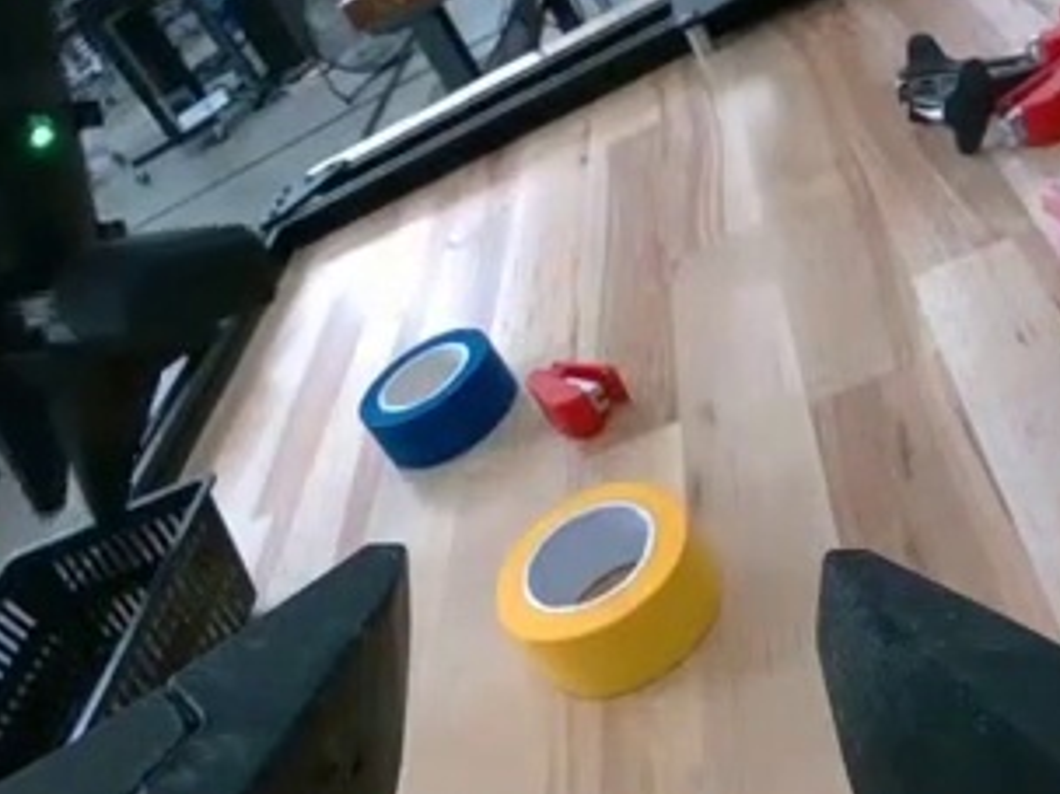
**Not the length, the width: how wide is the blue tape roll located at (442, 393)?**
2.2 in

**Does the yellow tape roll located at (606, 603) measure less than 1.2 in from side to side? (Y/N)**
N

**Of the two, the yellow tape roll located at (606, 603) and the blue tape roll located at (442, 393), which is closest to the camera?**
the yellow tape roll

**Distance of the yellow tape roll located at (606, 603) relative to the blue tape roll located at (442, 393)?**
6.6 in

